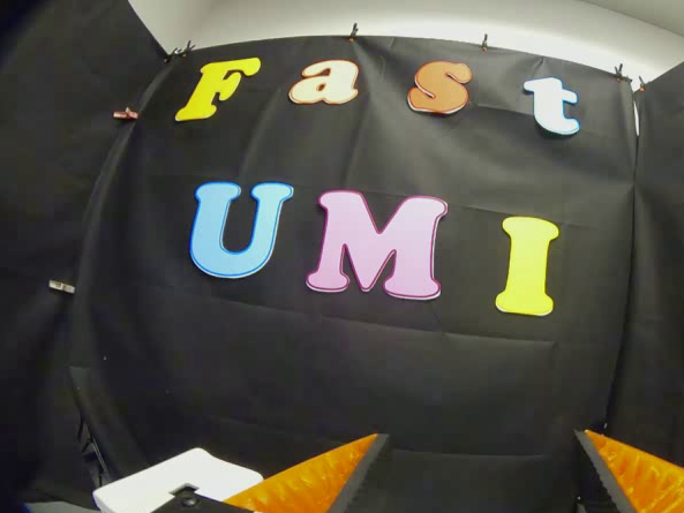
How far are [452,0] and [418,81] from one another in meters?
1.168

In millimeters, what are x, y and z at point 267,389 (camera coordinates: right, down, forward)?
(-248, 421, 1010)

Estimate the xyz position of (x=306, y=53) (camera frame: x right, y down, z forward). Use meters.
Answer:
(-0.214, -0.825, 1.170)

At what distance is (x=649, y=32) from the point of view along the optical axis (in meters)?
1.379

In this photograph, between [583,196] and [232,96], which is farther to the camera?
[232,96]

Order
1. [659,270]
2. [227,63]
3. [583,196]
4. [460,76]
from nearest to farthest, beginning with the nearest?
[659,270] → [583,196] → [460,76] → [227,63]

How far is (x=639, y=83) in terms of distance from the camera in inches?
36.89

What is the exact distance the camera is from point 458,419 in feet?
2.937

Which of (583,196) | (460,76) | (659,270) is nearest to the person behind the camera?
(659,270)

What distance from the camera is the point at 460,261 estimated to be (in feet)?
3.133

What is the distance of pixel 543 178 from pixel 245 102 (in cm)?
103.8

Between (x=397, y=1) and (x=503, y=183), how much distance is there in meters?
1.532

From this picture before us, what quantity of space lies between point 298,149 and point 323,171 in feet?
0.413

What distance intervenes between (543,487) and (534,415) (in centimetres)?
31.2

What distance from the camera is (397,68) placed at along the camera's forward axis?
109.5 centimetres

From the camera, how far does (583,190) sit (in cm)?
92.5

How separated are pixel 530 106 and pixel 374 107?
1.634ft

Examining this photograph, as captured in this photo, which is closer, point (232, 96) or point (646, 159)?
point (646, 159)

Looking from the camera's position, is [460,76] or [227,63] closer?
[460,76]

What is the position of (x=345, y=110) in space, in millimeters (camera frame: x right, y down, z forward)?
(-25, -517, 1091)

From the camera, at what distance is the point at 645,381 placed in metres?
0.720

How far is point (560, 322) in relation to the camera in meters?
0.877

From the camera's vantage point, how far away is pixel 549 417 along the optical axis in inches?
33.14
